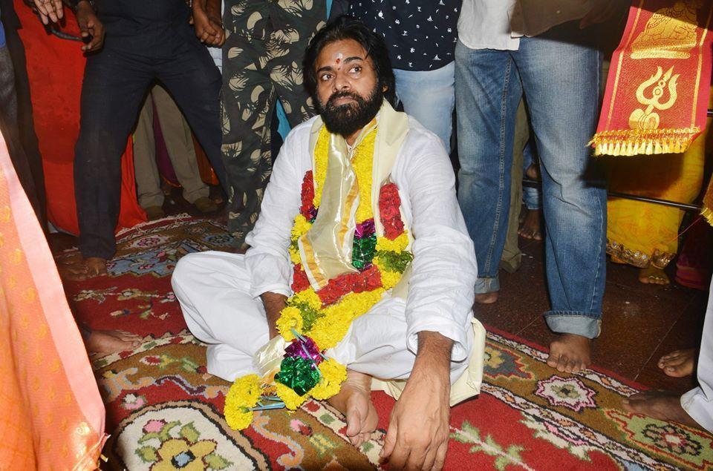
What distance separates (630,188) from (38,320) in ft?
8.11

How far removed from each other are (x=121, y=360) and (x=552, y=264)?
1.66 meters

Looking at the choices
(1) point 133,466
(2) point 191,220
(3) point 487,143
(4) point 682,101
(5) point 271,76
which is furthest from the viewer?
(2) point 191,220

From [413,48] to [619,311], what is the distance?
144 centimetres

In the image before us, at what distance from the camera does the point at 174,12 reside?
2711mm

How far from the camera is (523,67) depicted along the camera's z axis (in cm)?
176

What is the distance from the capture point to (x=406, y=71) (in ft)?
6.82

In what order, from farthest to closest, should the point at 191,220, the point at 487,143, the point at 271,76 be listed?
the point at 191,220, the point at 271,76, the point at 487,143

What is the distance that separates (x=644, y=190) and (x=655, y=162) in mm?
139

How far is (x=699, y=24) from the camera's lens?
103cm

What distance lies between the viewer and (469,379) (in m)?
1.50

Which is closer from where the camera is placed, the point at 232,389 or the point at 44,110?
the point at 232,389

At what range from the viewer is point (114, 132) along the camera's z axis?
8.94 feet

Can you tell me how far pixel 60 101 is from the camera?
9.66 feet

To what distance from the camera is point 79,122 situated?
297 centimetres

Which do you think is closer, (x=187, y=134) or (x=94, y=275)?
(x=94, y=275)

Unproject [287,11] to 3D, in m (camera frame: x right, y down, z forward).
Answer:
(-0.32, -1.05, 2.37)

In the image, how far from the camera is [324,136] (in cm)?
191

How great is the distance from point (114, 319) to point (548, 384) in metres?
1.81

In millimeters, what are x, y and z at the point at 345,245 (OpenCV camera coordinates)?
(-38, 36, 1767)

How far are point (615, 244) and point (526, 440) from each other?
1.47m

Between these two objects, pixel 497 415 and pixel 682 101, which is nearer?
pixel 682 101

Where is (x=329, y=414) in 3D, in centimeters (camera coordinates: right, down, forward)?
(-9, 57, 160)
